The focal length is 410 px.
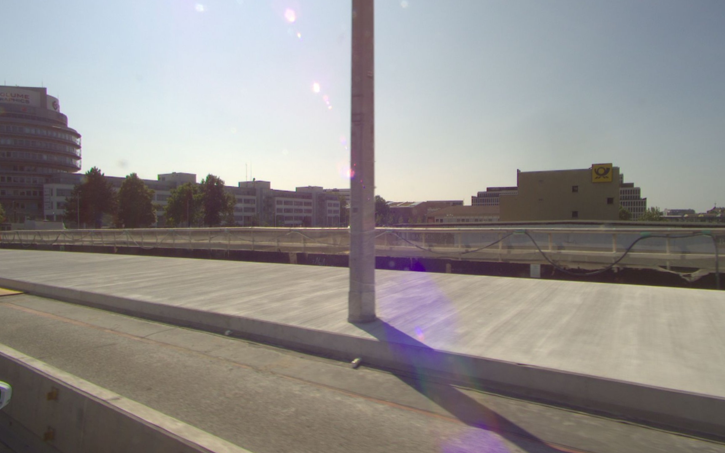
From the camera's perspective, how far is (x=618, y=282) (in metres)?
8.58

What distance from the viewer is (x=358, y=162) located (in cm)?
563

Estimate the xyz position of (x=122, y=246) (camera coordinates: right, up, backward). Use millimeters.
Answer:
(-11508, -905, -20355)

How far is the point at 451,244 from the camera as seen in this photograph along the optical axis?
1065 cm

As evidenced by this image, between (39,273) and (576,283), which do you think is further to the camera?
(39,273)

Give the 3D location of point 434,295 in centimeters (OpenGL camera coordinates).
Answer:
(130, -119, -737)

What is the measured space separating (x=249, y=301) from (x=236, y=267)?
17.8 feet

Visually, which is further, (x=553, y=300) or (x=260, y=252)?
(x=260, y=252)

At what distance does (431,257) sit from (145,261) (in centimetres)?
1016

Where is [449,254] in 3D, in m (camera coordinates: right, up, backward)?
(2.26, -0.69, -10.67)

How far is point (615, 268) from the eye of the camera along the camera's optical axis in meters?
8.61

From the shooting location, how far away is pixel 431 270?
434 inches

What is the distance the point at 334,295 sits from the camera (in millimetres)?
7645

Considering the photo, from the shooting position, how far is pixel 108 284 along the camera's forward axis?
32.1ft

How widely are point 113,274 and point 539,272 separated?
11179mm

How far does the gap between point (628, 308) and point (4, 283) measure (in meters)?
15.0

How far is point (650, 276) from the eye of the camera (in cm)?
823

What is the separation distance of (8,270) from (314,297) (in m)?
11.6

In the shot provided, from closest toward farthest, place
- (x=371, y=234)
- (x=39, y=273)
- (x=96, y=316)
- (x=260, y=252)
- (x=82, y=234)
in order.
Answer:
1. (x=371, y=234)
2. (x=96, y=316)
3. (x=39, y=273)
4. (x=260, y=252)
5. (x=82, y=234)

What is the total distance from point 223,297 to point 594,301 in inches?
255

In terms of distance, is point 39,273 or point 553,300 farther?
point 39,273

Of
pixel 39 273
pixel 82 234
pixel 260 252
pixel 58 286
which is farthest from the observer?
pixel 82 234

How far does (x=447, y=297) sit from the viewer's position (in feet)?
23.6
